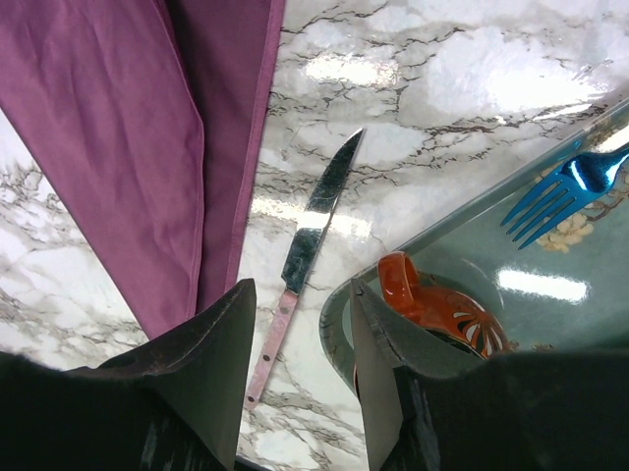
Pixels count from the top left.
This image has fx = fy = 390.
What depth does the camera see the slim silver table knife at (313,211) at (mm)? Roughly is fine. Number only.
249
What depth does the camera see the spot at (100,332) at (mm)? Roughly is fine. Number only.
358
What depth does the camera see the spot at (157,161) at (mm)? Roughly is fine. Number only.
278
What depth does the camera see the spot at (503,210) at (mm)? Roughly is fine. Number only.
204
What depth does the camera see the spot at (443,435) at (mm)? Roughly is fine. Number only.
52
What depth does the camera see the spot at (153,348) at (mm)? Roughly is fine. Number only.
83
